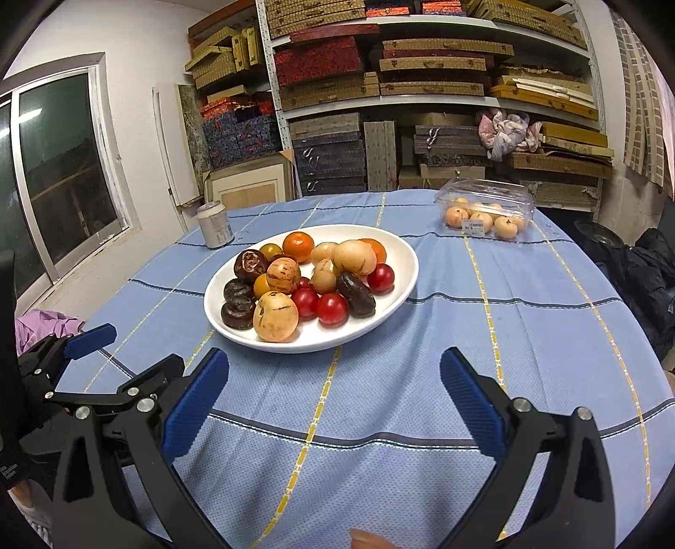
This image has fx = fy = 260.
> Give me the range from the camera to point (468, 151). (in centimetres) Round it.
About 106 cm.
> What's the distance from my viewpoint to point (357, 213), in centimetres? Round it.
About 54 cm.
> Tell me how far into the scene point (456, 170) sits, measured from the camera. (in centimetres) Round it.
About 113 cm.
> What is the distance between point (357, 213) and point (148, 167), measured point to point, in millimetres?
About 1347 mm.
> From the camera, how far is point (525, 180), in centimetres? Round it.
About 98 cm.
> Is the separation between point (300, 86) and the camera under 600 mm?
No.
